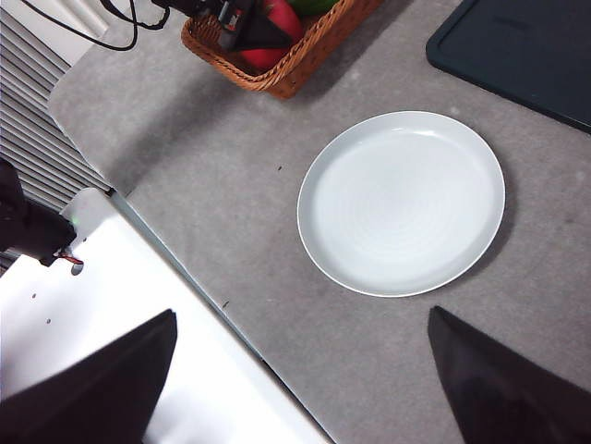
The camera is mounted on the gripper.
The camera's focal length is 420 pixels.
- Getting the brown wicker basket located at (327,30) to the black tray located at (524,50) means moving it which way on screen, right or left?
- right
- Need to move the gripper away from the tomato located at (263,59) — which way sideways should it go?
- right
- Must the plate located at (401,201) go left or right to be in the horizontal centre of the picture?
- left
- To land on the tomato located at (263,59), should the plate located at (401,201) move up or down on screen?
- up
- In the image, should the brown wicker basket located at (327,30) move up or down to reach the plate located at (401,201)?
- down
